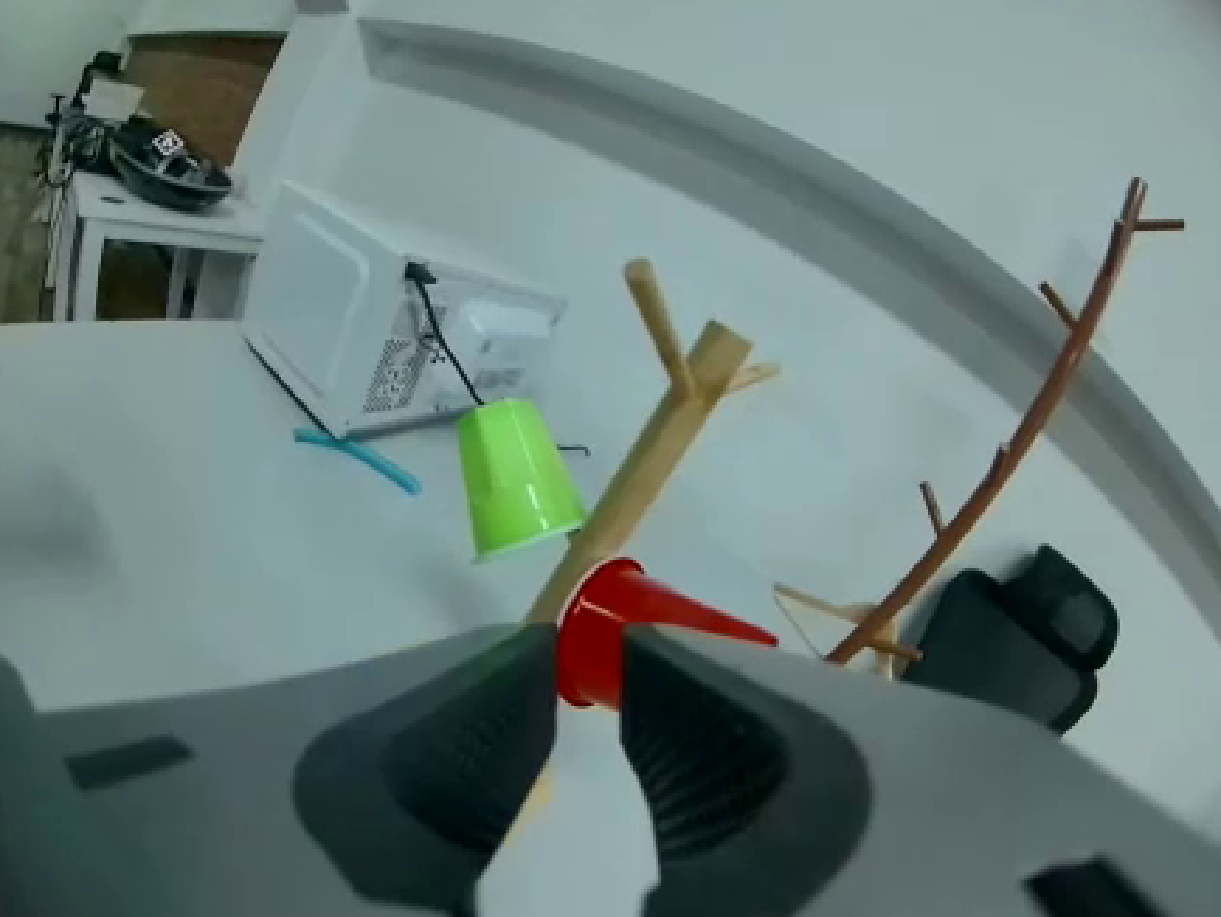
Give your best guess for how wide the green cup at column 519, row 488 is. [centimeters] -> 5.3 cm
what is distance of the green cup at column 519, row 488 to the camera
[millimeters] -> 208 mm
